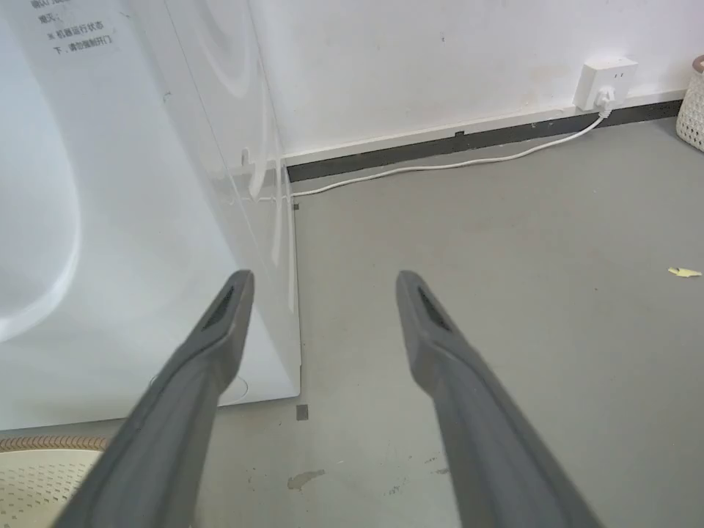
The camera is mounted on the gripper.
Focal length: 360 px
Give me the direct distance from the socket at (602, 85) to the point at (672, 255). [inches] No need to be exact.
15 inches.
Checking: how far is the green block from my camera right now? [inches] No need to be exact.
Not in frame.
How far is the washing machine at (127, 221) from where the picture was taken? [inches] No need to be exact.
9 inches.
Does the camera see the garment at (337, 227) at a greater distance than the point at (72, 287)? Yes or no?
Not in frame.
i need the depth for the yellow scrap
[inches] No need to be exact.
23 inches.
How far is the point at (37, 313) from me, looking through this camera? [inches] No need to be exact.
11 inches.
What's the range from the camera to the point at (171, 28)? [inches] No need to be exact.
8 inches.
